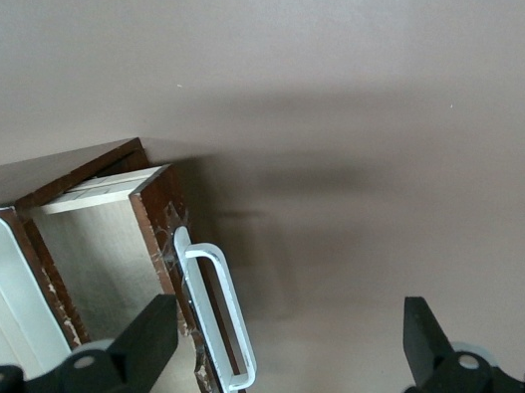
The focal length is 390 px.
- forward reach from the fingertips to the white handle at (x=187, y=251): 18 centimetres
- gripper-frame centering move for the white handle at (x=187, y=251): left by 11 centimetres; down by 6 centimetres
